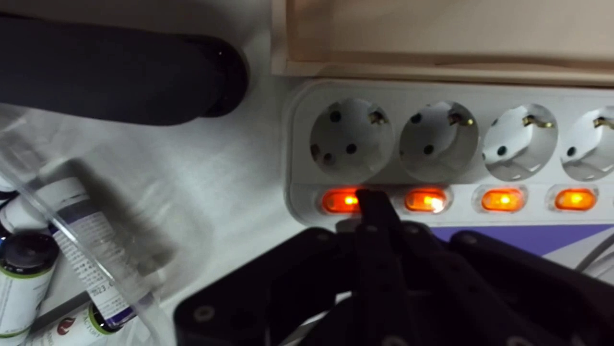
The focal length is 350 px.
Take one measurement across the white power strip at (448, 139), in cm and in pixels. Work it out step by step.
Real span: about 7.4 cm
Edge pixels: (448, 226), (449, 83)
Span in the image = sqrt((449 - 448)^2 + (226 - 83)^2) = 143 px
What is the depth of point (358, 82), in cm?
15.4
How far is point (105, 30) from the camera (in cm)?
12.4
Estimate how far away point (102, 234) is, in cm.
17.7
